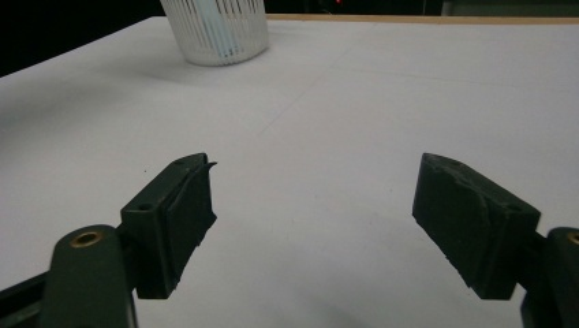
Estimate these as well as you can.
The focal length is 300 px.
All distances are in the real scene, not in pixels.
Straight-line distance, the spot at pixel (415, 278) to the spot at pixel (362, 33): 33.5 cm.
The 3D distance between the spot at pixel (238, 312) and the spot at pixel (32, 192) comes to 20.8 cm.
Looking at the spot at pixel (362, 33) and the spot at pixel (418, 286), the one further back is the spot at pixel (362, 33).
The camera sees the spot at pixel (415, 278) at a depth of 14.1 cm.
